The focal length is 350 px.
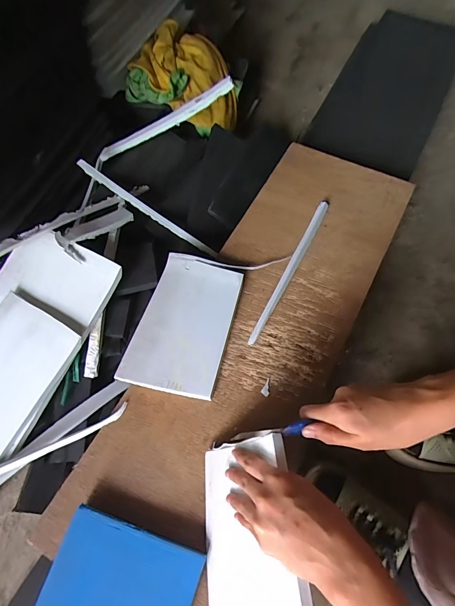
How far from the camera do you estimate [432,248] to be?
662 millimetres

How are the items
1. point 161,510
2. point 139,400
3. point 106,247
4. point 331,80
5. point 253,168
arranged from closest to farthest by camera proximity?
point 161,510 < point 139,400 < point 106,247 < point 253,168 < point 331,80

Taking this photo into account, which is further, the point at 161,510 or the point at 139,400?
the point at 139,400

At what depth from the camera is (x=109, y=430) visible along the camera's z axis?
0.44 metres

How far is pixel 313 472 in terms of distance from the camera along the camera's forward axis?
460mm

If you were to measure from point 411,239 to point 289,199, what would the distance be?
25.5 cm

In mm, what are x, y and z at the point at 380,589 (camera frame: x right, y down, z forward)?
(108, 203, 249)

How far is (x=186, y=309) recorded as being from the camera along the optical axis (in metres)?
0.50

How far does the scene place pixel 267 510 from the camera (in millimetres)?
294

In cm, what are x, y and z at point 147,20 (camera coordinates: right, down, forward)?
(-15.5, -54.5, 68.1)

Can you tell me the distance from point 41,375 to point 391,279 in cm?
57.9

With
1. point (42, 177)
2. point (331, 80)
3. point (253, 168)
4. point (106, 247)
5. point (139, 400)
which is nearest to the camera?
point (139, 400)

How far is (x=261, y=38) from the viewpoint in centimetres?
102.2

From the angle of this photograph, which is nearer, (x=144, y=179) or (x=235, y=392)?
(x=235, y=392)

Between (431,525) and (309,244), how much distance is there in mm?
370

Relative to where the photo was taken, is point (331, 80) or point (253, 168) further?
point (331, 80)

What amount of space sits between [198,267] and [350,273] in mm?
227

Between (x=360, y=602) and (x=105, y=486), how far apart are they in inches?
11.57

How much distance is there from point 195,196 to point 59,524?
50.3 cm

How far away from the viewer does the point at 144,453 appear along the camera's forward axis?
17.10 inches

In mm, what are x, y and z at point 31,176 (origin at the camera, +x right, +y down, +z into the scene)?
(-423, -273, 761)

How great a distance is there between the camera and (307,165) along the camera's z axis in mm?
610

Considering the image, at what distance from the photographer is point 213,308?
1.645ft
